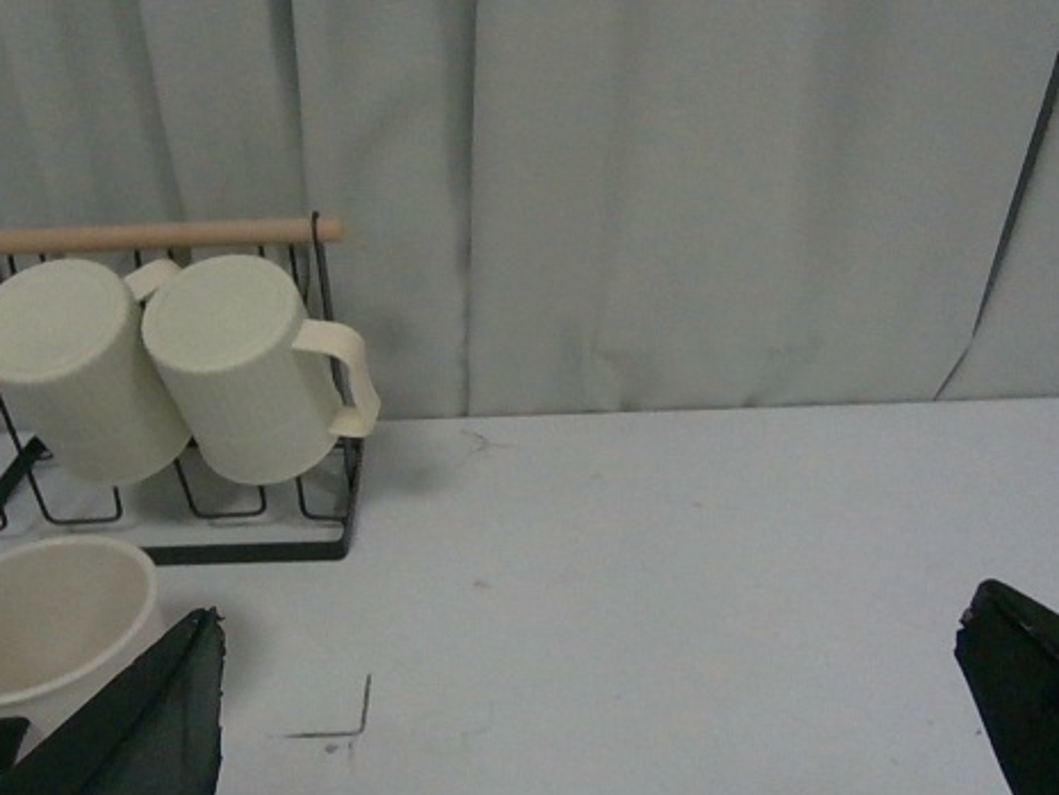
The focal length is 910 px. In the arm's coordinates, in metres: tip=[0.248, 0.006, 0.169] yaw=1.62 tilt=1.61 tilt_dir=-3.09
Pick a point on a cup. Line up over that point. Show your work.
Cup: pixel (33, 641)
Spot straight below the gripper: below the picture
Gap right in the picture ≈ -0.215 m
Gap up in the picture ≈ 0.228 m
Picture right, in the arm's axes = (cos(yaw), sin(yaw)) = (cos(1.62), sin(1.62)) = (-0.049, 0.999)
Picture up, in the arm's axes = (-sin(yaw), cos(yaw)) = (-0.999, -0.049)
Move = gap right × picture right + gap up × picture up = -0.215 × (-0.049, 0.999) + 0.228 × (-0.999, -0.049) = (-0.217, -0.226) m
New position = tip + move = (0.248, 0.006) + (-0.217, -0.226) = (0.031, -0.220) m
Distance to move = √((-0.217)² + (-0.226)²) = 0.313 m
Already lined up (within 0.02 m)? 0.313 ≥ 0.02, so no
